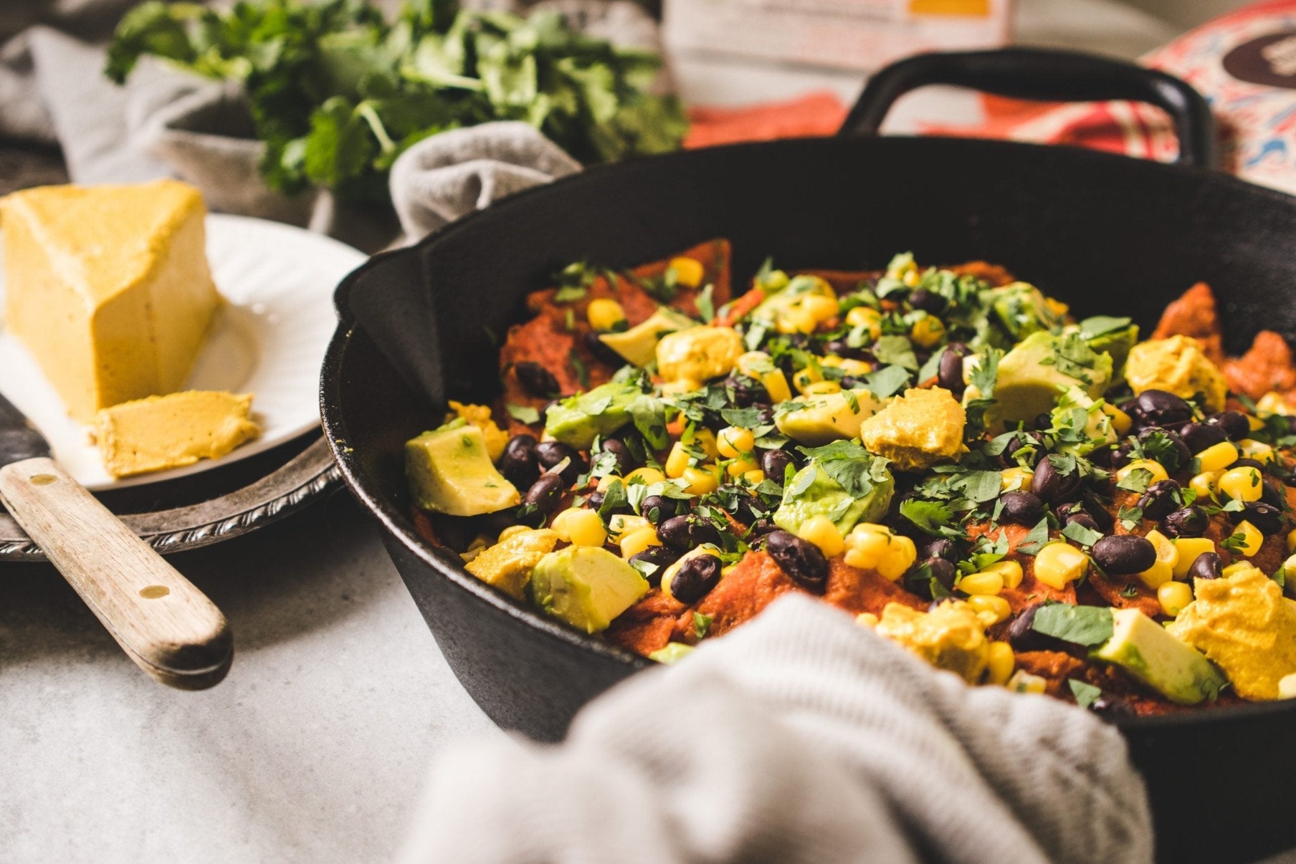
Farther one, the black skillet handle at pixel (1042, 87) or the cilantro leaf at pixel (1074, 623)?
the black skillet handle
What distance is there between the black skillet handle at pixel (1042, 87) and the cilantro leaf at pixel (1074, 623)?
211 mm
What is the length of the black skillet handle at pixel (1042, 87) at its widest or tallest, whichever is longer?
103 mm
